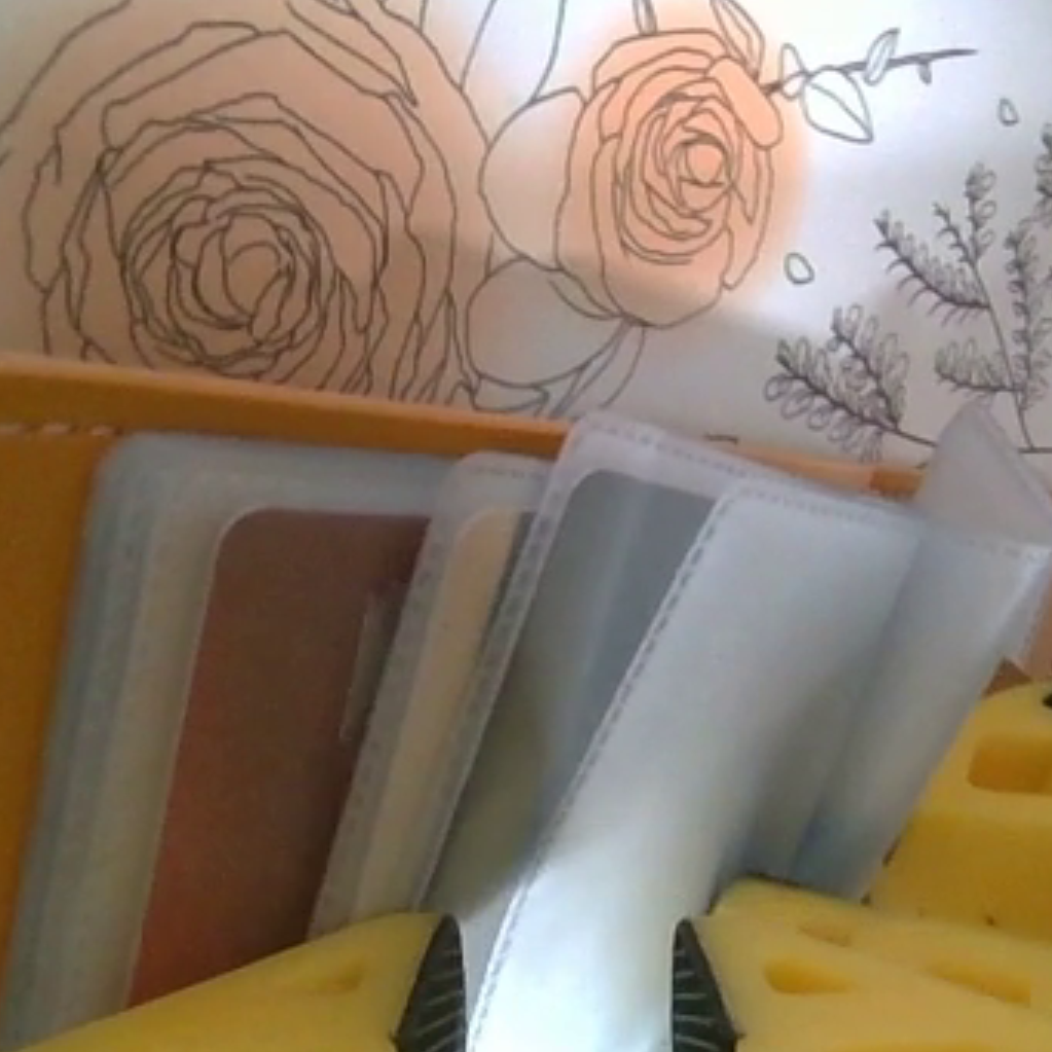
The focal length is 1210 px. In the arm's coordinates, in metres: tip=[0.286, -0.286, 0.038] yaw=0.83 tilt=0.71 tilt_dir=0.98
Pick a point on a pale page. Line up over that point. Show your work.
Pale page: at (723, 717)
Where the gripper would land: (487, 904)
Error right in the picture ≈ 0.023 m
Error up in the picture ≈ 0.012 m
Picture right, in the arm's axes = (cos(yaw), sin(yaw)) = (cos(0.83), sin(0.83)) = (0.675, 0.738)
Picture up, in the arm's axes = (-sin(yaw), cos(yaw)) = (-0.738, 0.675)
Move = error right · picture right + error up · picture up = 0.023 · (0.675, 0.738) + 0.012 · (-0.738, 0.675) = (0.007, 0.025) m
Target = tip + move = (0.286, -0.286) + (0.007, 0.025) = (0.293, -0.261) m
Length of the move = √(0.007² + 0.025²) = 0.026 m
Lined up already (within 0.02 m)? 0.026 ≥ 0.02, so no
